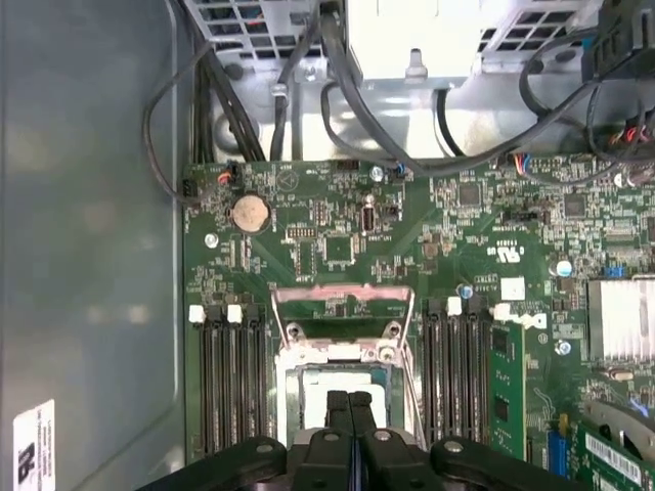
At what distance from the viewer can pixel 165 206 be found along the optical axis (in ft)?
0.705

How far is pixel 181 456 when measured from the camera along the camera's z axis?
0.746ft

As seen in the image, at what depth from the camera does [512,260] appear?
8.83 inches

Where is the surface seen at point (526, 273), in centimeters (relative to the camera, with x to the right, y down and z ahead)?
(11.2, 1.3, 22.4)

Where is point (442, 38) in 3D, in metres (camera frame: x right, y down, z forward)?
(0.043, -0.078, 0.148)

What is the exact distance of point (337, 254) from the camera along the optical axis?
8.99 inches

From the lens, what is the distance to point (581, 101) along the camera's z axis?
0.737 ft

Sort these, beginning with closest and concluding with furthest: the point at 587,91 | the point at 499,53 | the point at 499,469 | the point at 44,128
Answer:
the point at 499,469 → the point at 44,128 → the point at 587,91 → the point at 499,53

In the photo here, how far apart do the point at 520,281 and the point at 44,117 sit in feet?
0.741

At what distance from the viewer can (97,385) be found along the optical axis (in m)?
0.152

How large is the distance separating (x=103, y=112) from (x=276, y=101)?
0.111 m

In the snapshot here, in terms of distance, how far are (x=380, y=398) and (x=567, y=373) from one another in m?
0.105

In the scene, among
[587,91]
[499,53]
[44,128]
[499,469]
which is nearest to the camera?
[499,469]

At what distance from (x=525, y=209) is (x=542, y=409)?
11.1 centimetres

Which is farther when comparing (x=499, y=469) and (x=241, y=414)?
(x=241, y=414)

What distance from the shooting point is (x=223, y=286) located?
23.0 centimetres

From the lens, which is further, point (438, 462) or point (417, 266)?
point (417, 266)

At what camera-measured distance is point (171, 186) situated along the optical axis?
0.221 m

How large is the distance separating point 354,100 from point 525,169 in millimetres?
103

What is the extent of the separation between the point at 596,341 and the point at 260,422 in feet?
0.616

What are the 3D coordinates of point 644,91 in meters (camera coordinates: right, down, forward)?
(0.170, -0.084, 0.214)

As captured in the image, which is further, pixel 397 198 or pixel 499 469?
pixel 397 198

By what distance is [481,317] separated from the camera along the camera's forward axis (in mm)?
219
